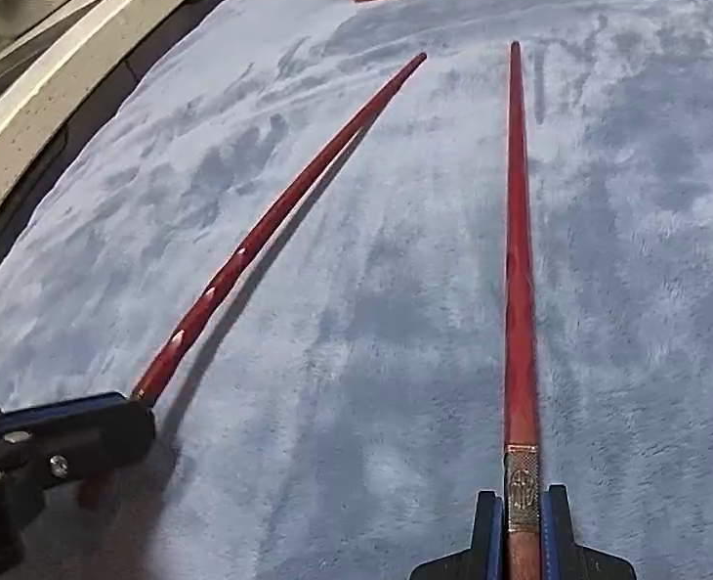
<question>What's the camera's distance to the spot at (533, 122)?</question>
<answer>21.7 cm</answer>
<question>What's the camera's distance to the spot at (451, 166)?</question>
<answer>21.7 cm</answer>
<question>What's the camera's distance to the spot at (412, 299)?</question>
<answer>18.2 cm</answer>
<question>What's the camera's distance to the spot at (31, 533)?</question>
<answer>19.0 cm</answer>
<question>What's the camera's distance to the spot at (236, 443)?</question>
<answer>17.6 cm</answer>
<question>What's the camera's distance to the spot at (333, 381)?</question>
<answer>17.4 cm</answer>
